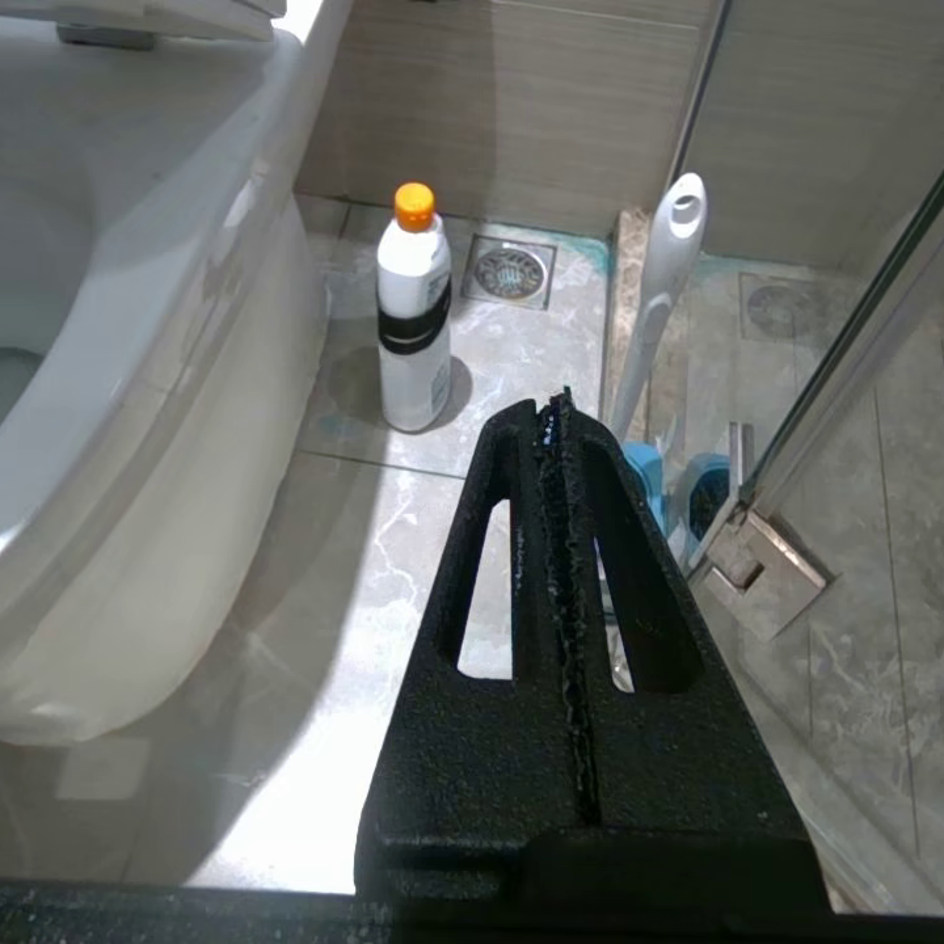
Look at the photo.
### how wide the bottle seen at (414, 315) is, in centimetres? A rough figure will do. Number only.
6

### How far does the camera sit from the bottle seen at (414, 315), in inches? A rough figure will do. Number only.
27

